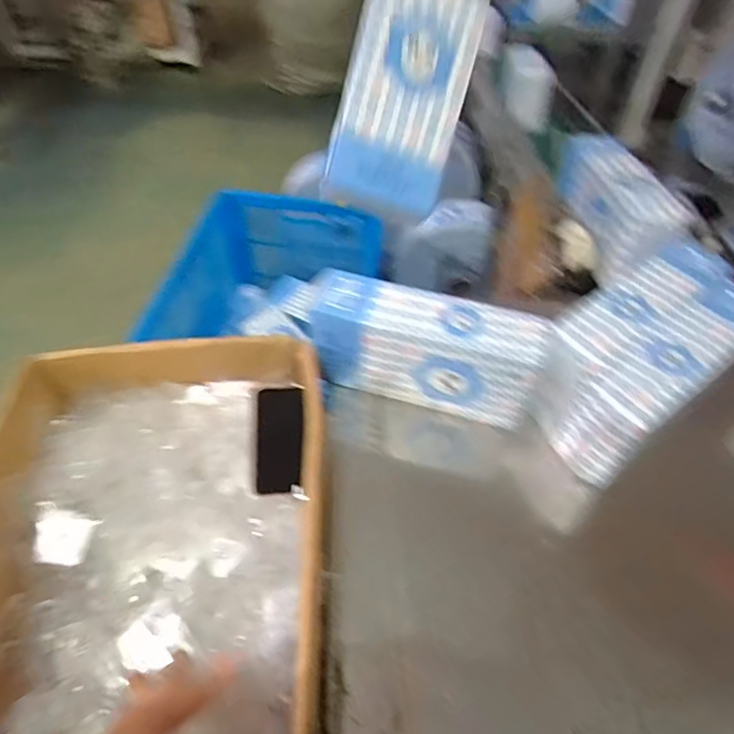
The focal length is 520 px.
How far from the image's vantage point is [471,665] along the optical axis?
56.4 cm

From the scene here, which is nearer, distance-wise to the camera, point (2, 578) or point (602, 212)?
point (2, 578)

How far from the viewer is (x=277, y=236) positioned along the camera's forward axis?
1.871 meters

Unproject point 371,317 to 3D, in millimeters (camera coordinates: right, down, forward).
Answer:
(7, -67, 703)

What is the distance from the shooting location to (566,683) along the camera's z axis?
0.551 metres

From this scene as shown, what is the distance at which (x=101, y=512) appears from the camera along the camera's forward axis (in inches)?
26.84

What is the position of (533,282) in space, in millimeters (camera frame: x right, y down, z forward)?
(314, -159, 973)

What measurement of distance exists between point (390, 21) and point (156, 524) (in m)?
0.729

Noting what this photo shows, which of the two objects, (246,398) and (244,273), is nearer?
(246,398)

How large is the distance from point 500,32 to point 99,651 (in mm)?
2087

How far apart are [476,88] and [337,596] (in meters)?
1.631

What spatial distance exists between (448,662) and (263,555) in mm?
262

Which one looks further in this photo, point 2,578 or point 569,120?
point 569,120

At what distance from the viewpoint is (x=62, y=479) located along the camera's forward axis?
69.2 centimetres

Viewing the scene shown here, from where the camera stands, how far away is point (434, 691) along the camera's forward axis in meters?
0.551

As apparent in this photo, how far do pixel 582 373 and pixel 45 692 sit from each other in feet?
2.465

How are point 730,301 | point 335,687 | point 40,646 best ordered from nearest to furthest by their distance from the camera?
point 335,687, point 40,646, point 730,301

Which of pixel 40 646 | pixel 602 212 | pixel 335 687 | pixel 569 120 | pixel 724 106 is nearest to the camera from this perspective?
pixel 335 687

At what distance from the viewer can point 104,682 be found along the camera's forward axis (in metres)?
0.632

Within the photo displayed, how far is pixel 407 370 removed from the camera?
73.6 centimetres

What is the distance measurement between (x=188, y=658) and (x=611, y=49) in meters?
2.398

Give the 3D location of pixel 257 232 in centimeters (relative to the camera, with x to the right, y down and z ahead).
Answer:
(-38.4, -47.5, 186.1)

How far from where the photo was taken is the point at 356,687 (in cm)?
55.0
